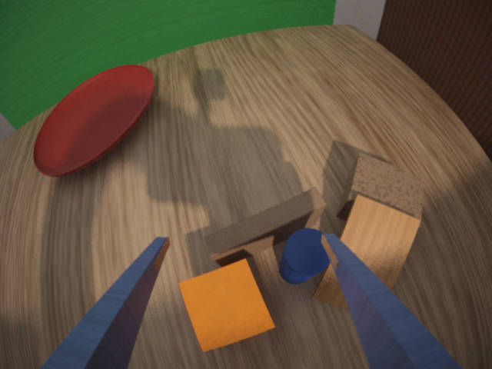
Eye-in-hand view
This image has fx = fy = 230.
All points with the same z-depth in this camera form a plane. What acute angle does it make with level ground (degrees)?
About 30 degrees
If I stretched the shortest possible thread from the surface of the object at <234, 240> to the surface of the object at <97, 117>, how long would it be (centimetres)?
About 18.5 centimeters
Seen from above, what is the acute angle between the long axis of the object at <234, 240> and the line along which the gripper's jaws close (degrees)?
About 23 degrees
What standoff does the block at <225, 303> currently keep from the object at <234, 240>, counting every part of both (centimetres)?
About 0.9 centimeters
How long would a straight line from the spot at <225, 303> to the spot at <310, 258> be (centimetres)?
About 6.5 centimeters
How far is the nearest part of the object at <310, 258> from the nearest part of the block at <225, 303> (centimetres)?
About 2.2 centimeters
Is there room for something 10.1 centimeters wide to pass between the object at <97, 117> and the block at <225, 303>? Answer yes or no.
Yes
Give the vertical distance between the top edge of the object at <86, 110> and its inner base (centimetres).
About 2.2 centimeters
